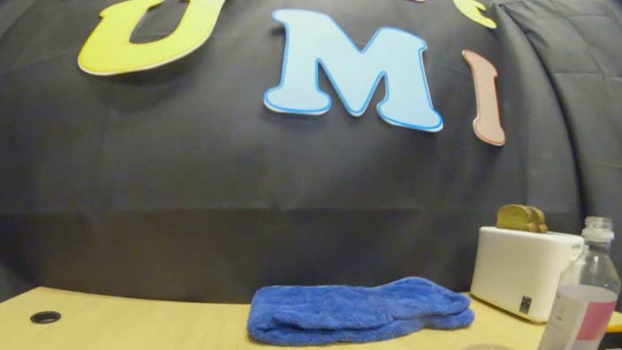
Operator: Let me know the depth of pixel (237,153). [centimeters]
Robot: 48.3
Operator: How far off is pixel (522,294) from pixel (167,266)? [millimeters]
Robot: 630
